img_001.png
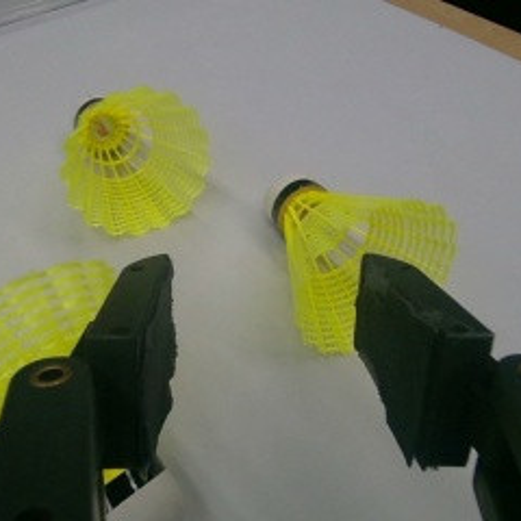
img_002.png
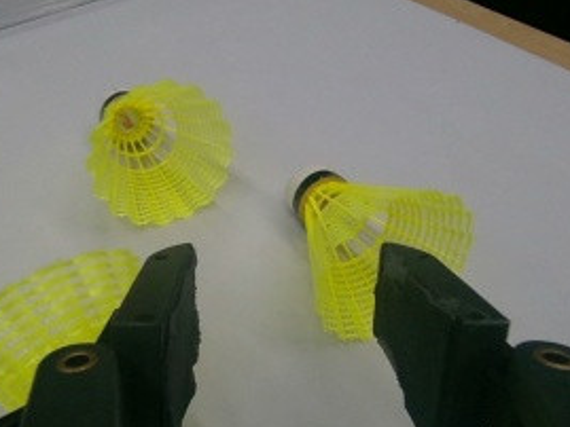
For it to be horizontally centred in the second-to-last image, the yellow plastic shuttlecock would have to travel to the right.
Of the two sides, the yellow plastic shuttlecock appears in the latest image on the left.
